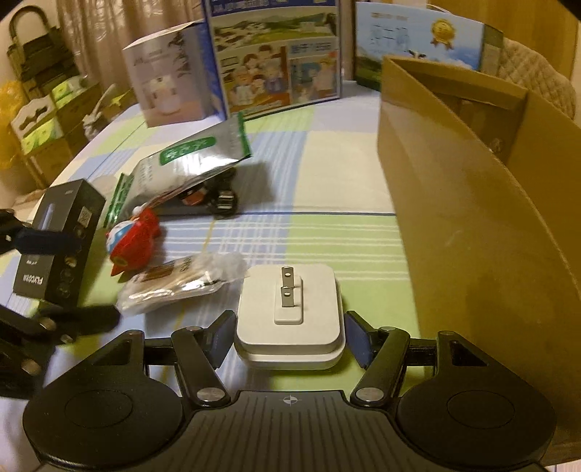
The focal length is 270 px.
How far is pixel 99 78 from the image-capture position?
3.812 ft

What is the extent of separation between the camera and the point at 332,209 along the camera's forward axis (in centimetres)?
25.6

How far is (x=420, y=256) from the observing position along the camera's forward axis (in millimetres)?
171

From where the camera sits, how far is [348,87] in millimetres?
485

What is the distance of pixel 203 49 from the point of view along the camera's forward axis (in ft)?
1.03

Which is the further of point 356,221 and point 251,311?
point 356,221

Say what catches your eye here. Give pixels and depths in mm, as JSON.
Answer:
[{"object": "cardboard box", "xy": [472, 225], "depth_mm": 97}, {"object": "white plug adapter", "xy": [289, 312], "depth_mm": 127}]

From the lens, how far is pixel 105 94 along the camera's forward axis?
83.8 centimetres

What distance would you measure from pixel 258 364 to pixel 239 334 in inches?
0.71

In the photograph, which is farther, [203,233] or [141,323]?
[203,233]

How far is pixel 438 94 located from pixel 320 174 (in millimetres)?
173

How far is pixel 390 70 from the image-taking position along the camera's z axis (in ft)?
0.65

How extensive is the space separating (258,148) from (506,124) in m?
0.34

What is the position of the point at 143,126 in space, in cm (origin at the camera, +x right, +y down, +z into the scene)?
(-29.7, -25.6, 45.8)

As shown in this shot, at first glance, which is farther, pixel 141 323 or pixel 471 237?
pixel 141 323

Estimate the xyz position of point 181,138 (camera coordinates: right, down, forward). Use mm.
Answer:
(-175, -184, 391)

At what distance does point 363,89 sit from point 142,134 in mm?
450

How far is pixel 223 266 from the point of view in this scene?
179mm
